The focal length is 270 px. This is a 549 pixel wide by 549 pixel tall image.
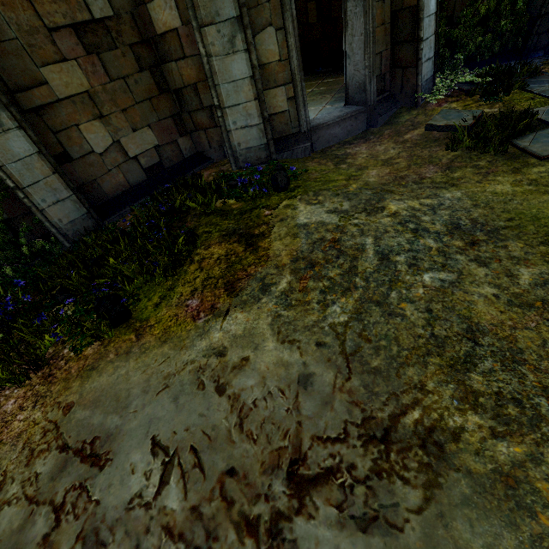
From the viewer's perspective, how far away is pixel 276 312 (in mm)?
3006

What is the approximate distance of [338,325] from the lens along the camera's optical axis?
108 inches

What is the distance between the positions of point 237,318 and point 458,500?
225cm

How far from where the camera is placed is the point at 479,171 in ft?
14.5

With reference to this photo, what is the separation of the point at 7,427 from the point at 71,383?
62 centimetres

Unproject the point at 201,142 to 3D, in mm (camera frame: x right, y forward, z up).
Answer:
(-1759, 6582, 3157)

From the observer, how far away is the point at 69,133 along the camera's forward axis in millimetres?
4988

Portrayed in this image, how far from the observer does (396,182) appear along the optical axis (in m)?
4.72

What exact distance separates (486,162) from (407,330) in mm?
3880

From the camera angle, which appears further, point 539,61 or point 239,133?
point 539,61

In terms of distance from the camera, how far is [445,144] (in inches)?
210

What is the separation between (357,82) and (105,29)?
17.4 ft

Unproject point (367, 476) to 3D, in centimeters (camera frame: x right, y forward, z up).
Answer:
(62, 184, -135)

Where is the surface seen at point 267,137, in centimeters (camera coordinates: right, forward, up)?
(-15, 566, 282)

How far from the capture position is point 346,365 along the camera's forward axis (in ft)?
7.95

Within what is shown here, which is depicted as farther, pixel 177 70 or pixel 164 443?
pixel 177 70

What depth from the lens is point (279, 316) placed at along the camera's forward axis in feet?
9.73

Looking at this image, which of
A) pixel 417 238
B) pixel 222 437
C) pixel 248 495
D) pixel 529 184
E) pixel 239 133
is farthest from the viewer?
pixel 239 133

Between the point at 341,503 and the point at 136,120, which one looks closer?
the point at 341,503

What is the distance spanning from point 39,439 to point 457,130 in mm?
7618

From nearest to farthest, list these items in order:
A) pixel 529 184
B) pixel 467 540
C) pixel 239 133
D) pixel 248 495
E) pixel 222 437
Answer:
pixel 467 540 < pixel 248 495 < pixel 222 437 < pixel 529 184 < pixel 239 133

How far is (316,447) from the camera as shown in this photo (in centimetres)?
204

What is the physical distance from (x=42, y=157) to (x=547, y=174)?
305 inches
